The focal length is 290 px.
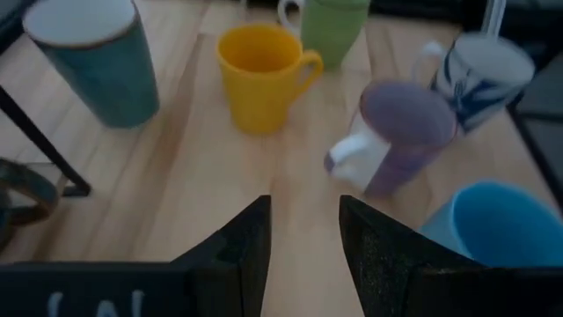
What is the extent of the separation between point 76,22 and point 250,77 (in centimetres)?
16.4

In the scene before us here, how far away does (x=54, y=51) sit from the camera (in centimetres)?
24.0

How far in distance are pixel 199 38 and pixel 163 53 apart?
65 millimetres

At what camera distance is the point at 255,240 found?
72 millimetres

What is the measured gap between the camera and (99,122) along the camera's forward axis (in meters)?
0.340

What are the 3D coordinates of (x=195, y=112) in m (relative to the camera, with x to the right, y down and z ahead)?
(-0.113, -0.063, 0.365)

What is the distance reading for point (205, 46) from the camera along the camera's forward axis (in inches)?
17.50

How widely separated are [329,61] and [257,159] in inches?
7.63

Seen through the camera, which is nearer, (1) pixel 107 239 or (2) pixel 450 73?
(1) pixel 107 239

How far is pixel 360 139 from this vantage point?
0.248 meters

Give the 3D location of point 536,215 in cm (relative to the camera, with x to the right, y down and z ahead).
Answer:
(19.4, 4.1, 21.7)

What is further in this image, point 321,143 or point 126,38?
point 321,143

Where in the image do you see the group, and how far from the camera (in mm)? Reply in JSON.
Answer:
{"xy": [406, 132], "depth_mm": 300}

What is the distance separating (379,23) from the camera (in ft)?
1.742

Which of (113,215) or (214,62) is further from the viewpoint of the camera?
(214,62)

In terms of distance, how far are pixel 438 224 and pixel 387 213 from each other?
0.088 meters

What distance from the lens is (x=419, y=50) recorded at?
1.614 feet

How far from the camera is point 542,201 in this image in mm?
339
